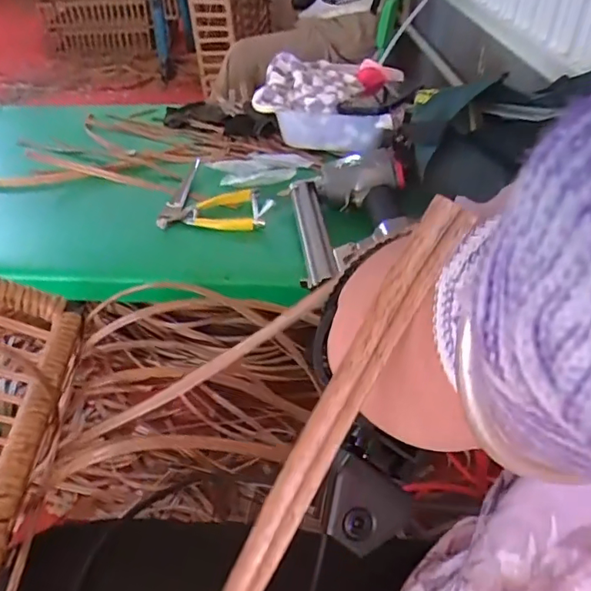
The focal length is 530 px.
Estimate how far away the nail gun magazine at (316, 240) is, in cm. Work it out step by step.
Edges: (303, 180), (322, 282)
True size: about 11.4 cm
Size in the image = sqrt((322 - 303)^2 + (282 - 180)^2) = 104 px
Distance = focal length * true size / size in the image = 530 * 11.4 / 104 = 58.1 cm
